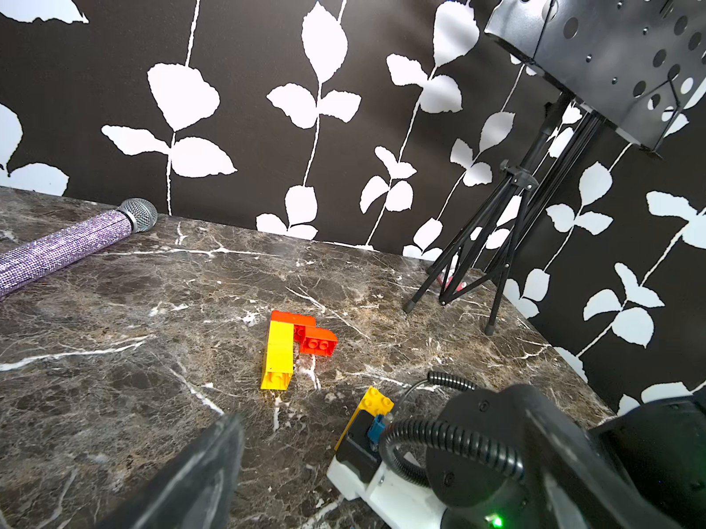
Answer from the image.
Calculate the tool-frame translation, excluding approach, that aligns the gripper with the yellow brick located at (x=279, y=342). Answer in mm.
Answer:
124 mm to the left; 177 mm down.
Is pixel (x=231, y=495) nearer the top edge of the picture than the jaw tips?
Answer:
No.
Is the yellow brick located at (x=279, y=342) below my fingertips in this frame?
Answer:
No.
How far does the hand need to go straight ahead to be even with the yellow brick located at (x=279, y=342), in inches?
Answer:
Approximately 9.1 in.
